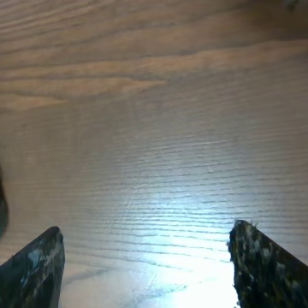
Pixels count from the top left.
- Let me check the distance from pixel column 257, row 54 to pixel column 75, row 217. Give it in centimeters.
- about 23.1 cm
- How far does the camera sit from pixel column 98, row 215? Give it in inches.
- about 11.1 in
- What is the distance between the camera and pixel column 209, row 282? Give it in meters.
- about 0.260 m
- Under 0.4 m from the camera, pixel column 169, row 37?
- yes
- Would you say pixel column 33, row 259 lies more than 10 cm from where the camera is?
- no
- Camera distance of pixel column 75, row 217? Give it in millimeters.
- about 292 mm
